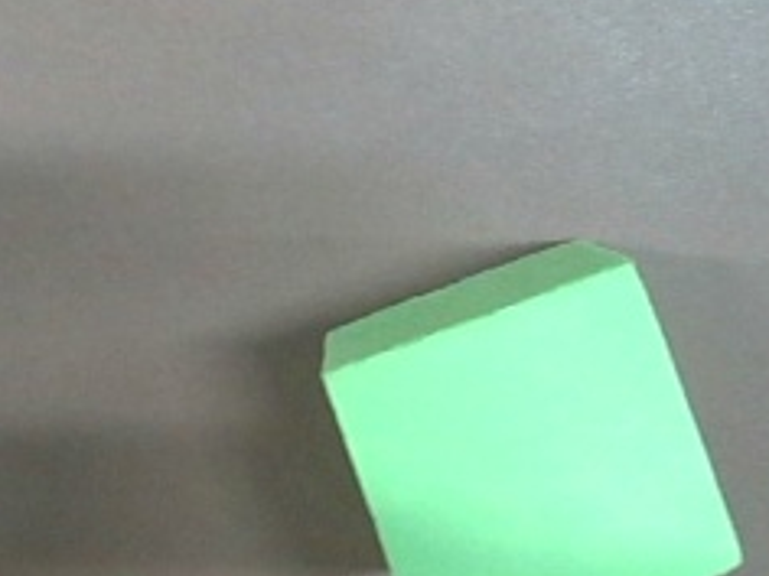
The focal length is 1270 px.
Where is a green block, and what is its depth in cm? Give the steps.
Position in the image: (522, 437)
Opposite edges: (372, 507), (681, 396)
Span in pixels = √((681 − 372)² + (507 − 396)²) = 328 px
True span ≈ 5.7 cm
Depth = focal length × true span ÷ span in pixels = 1270 × 5.7 ÷ 328 = 22.1 cm
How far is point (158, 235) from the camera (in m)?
0.285
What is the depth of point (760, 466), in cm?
28.2
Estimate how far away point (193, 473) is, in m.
0.288
